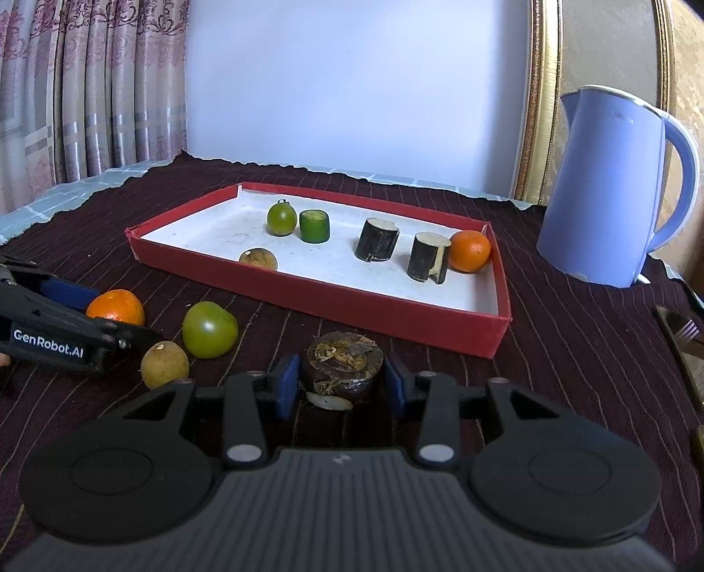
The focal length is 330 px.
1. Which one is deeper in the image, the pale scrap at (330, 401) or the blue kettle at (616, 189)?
The blue kettle
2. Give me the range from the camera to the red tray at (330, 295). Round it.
21 cm
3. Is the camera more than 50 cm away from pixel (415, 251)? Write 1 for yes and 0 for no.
0
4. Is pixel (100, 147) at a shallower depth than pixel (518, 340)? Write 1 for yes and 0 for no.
0
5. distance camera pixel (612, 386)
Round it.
16 cm
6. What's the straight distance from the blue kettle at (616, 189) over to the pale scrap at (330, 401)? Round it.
36 cm
